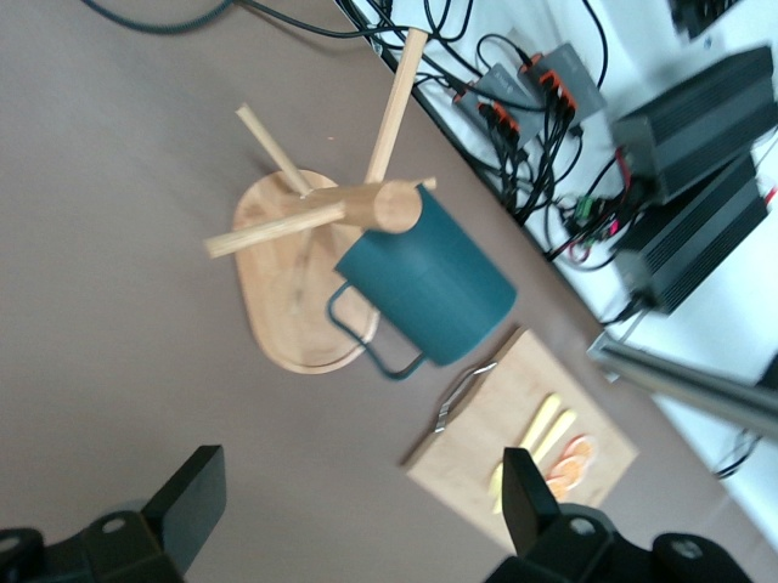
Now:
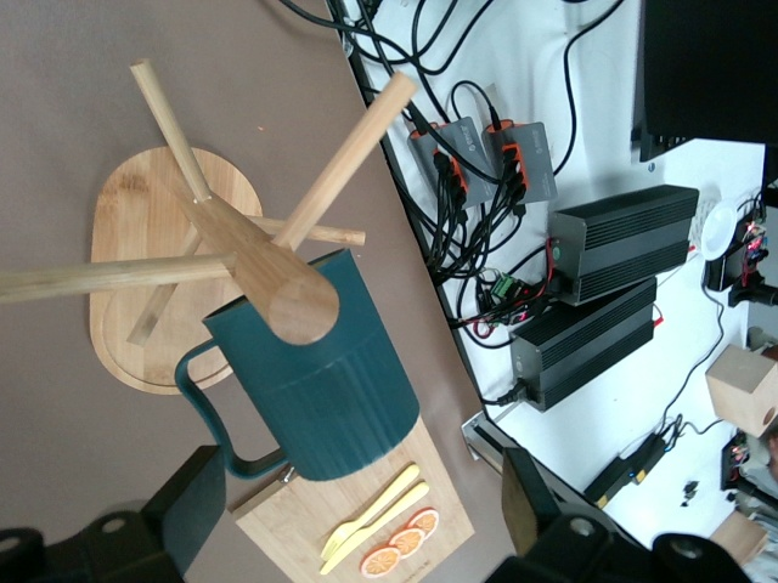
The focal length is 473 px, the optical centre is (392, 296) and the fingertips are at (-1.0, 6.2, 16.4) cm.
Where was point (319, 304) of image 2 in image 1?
[406, 199]
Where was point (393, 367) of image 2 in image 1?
[483, 262]
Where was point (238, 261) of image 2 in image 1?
[346, 202]
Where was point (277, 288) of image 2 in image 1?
[375, 195]
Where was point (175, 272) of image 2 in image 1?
[309, 219]
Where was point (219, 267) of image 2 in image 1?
[335, 212]
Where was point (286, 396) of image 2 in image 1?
[409, 298]
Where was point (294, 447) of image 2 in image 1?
[425, 338]
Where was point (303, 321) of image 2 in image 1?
[399, 213]
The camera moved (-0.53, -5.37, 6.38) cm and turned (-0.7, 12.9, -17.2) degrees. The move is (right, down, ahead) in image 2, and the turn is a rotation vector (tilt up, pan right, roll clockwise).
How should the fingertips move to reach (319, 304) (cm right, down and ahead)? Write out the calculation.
Match in image 1: (406, 199)
Lens distortion: small
Corrected for the turn = (406, 199) rotated by (0.7, -12.9, 17.2) degrees = (330, 184)
Disparity in y = 184 - 304 = -120 px
Pixels from centre = 184 - 296 = -112 px
Depth = (focal length * move down - pixels from centre * move ahead) / disparity = (473 * (-5.37) - (-112) * 6.38) / (-120) = (-2540.01 - (-714.56)) / (-120) = -1825.45 / (-120) = 15.2 cm
Right of the camera = (x - centre x) * depth / focal length = (319 - 392) * 15.2 / 473 = -2.3 cm
Down from the camera = (y - centre y) * depth / focal length = (304 - 296) * 15.2 / 473 = 0.3 cm
From the fingertips = (right, down, depth) - fingertips = (-2.3, 0.3, 15.2) - (-1.0, 6.2, 16.4) = (-1.3, -5.9, -1.2) cm
Is that point where the fingertips would close? no
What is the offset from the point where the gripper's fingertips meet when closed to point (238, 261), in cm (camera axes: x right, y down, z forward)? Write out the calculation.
Match in image 1: (346, 202)
Lens distortion: small
Corrected for the turn = (346, 202) rotated by (0.7, -12.9, 17.2) degrees = (268, 166)
Disparity in y = 166 - 261 = -95 px
Pixels from centre = 166 - 296 = -130 px
Depth = (focal length * move down - pixels from centre * move ahead) / disparity = (473 * (-5.37) - (-130) * 6.38) / (-95) = (-2540.01 - (-829.4)) / (-95) = -1710.61 / (-95) = 18.0 cm
Right of the camera = (x - centre x) * depth / focal length = (238 - 392) * 18.0 / 473 = -5.9 cm
Down from the camera = (y - centre y) * depth / focal length = (261 - 296) * 18.0 / 473 = -1.3 cm
From the fingertips = (right, down, depth) - fingertips = (-5.9, -1.3, 18.0) - (-1.0, 6.2, 16.4) = (-4.9, -7.5, 1.6) cm
Is that point where the fingertips would close? no
